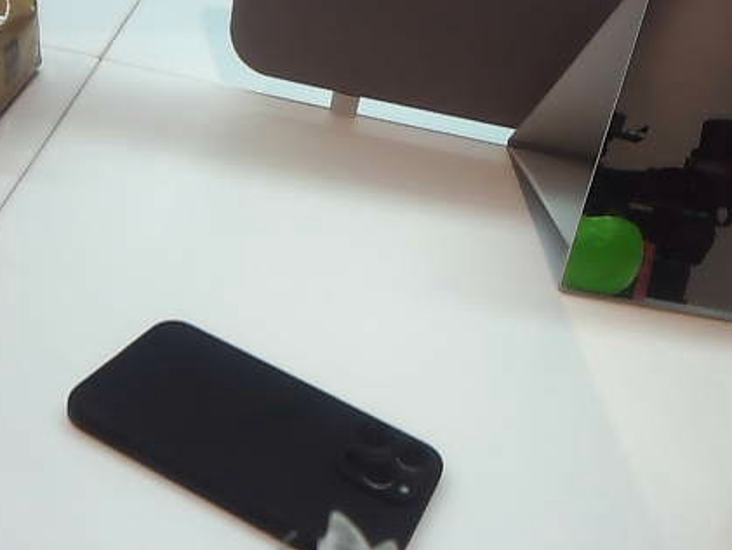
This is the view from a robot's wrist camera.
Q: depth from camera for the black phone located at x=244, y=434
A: The depth of the black phone located at x=244, y=434 is 35.6 centimeters.
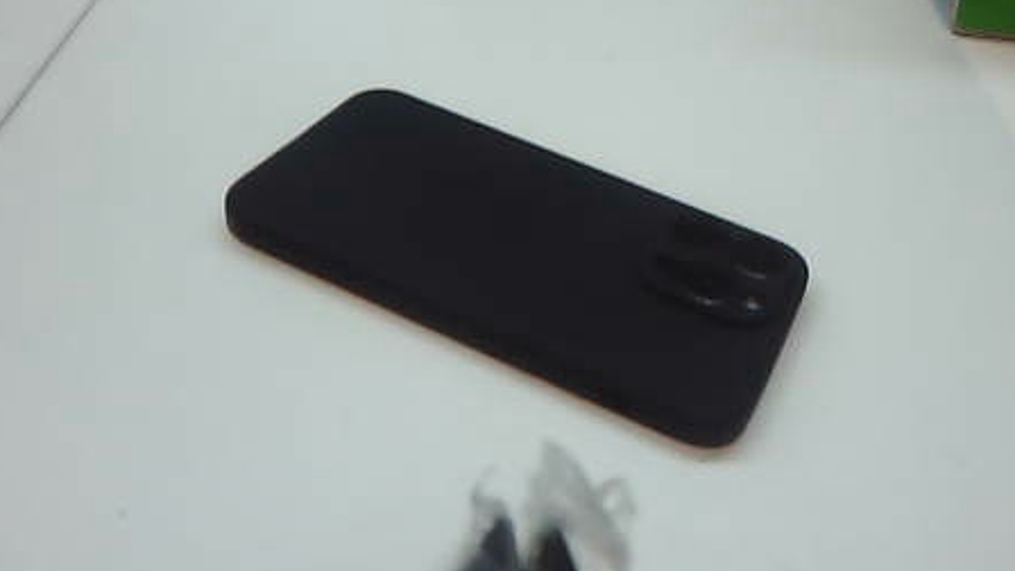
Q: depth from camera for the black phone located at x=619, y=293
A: The depth of the black phone located at x=619, y=293 is 28.7 centimeters.
